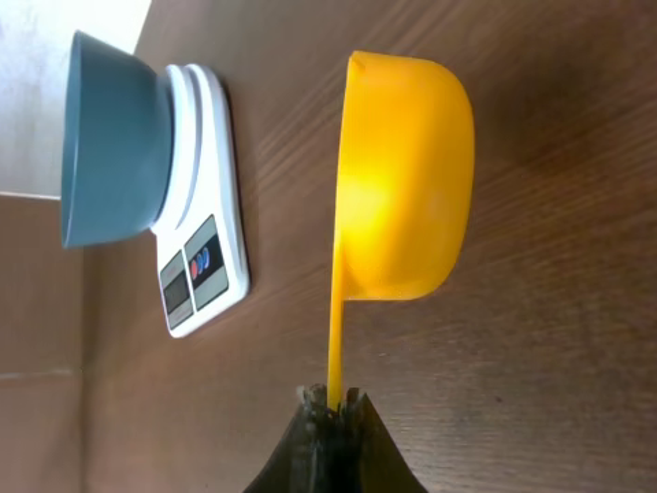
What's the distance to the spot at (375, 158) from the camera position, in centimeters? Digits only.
9.9

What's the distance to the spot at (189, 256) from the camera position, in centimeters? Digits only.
35.6

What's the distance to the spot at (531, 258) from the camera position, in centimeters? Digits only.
14.1

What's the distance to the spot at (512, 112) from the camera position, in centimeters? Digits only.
14.9

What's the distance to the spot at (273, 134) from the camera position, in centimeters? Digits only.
29.4

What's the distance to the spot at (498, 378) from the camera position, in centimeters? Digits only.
14.8

